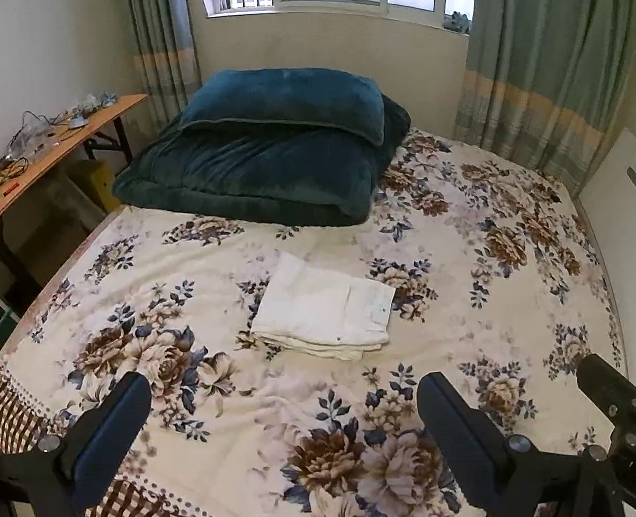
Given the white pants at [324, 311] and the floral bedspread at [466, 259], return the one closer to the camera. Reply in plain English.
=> Comparing how far the white pants at [324, 311] and the floral bedspread at [466, 259] are from the camera, the nearer is the white pants.
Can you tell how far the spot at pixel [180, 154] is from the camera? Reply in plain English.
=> The spot at pixel [180, 154] appears at a camera distance of 961 mm.
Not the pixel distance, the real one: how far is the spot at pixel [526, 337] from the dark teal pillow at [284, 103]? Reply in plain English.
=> The distance of the spot at pixel [526, 337] from the dark teal pillow at [284, 103] is about 955 mm.
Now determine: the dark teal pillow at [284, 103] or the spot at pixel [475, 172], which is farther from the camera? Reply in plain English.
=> From the camera's viewpoint, the farther of the dark teal pillow at [284, 103] and the spot at pixel [475, 172] is the spot at pixel [475, 172].
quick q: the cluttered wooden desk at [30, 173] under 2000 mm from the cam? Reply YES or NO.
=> YES
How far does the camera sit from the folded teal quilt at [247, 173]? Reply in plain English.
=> Relative to the camera, the folded teal quilt at [247, 173] sits at a depth of 901 mm.
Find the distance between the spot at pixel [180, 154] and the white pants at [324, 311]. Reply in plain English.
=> distance from the spot at pixel [180, 154] to the white pants at [324, 311] is roughly 697 mm
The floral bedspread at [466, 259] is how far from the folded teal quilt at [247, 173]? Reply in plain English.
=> Going straight from the folded teal quilt at [247, 173] to the floral bedspread at [466, 259] covers 667 mm.
